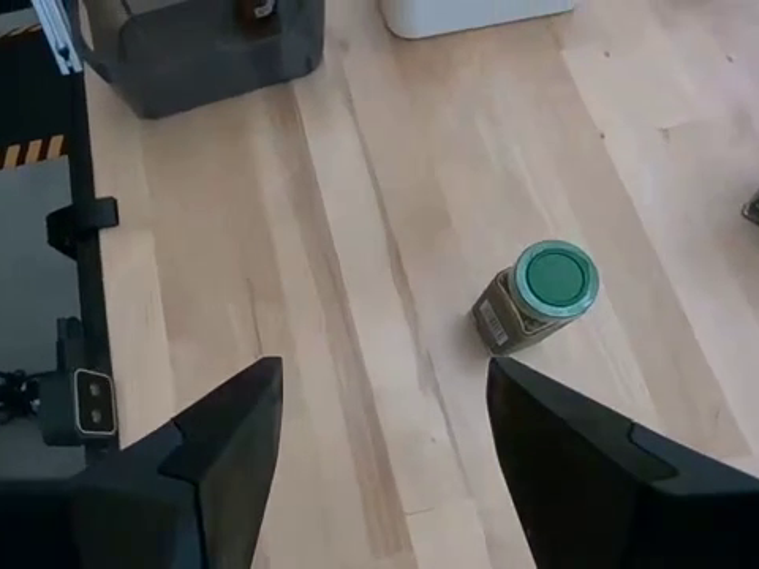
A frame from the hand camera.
Q: For a person standing where the camera is and facing the same way, which hand, left or right, is farther from the green-lidded jar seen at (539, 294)?
A: Left.
Q: In a left-right flipped copy of this image, is the green-lidded jar to the left or right of the gripper?
A: Left.
